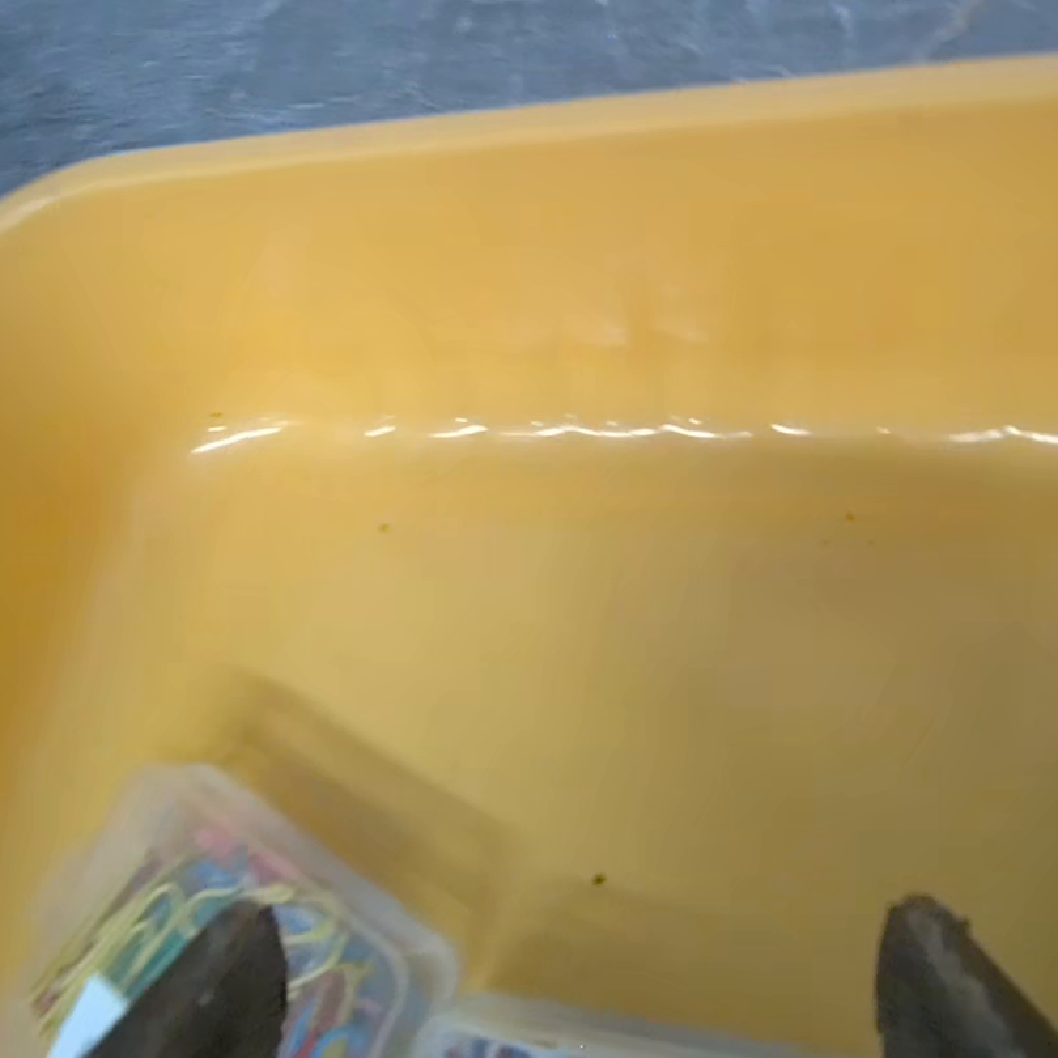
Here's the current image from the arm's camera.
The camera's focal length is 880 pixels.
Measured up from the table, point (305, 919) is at 2 centimetres.
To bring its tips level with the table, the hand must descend 7 centimetres.
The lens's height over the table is 17 centimetres.
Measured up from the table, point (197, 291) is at 5 centimetres.
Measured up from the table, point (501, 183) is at 7 centimetres.
